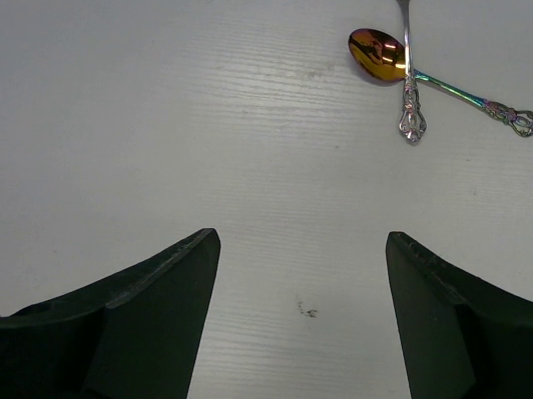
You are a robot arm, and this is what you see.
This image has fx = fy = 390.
Q1. How far should the hand move laterally to line up with the rainbow-tinted spoon at (464, 95)?
A1. The left/right gap between the gripper fingers and the rainbow-tinted spoon at (464, 95) measures 11.8 cm right.

Q2. need to line the fingers up with the silver spoon at (406, 48), which way, left or right?
A2. The silver spoon at (406, 48) lies to the gripper's right.

Q3. Along the approach vector, what's the offset from the TCP to the silver spoon at (406, 48)?
A3. The remaining forward travel before the fingers are even with the silver spoon at (406, 48) is 19.4 cm.

Q4. How far away along the pointing direction is the rainbow-tinted spoon at (464, 95) from the gripper fingertips?
A4. Along the gripper's pointing direction, the rainbow-tinted spoon at (464, 95) lies ahead of the fingertips by 16.7 cm.

